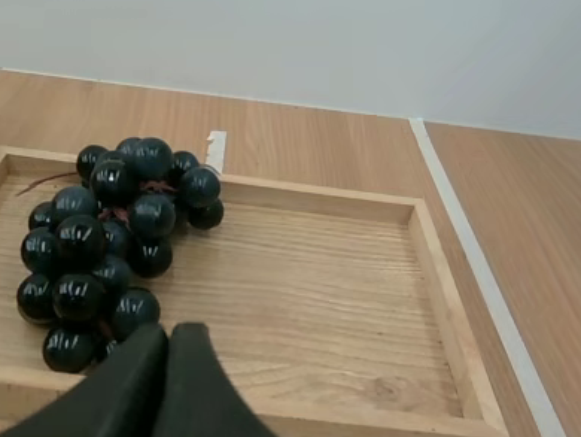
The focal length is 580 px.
From the look of it, the point at (x=212, y=255) is three hundred eleven millimetres from the camera.
As for the point at (x=39, y=291) and the point at (x=310, y=64), the farther away is the point at (x=310, y=64).
Looking through the camera, the point at (x=100, y=410) is about seventy-three millimetres away.
The point at (x=24, y=196) and the point at (x=310, y=64) are two hundred forty-nine millimetres apart.
The camera sees the point at (x=24, y=196) at a depth of three hundred twenty-one millimetres.
